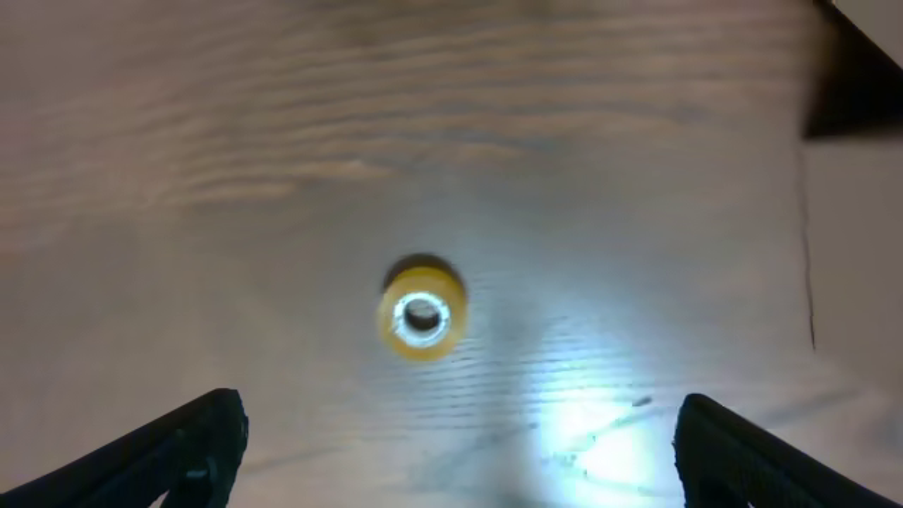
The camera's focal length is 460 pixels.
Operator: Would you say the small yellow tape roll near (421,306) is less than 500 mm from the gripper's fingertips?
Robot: Yes.
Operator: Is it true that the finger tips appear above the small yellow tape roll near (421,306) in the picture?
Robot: No.
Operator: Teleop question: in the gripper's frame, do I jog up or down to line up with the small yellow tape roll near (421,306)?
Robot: Down.
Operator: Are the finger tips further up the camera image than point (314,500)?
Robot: Yes.
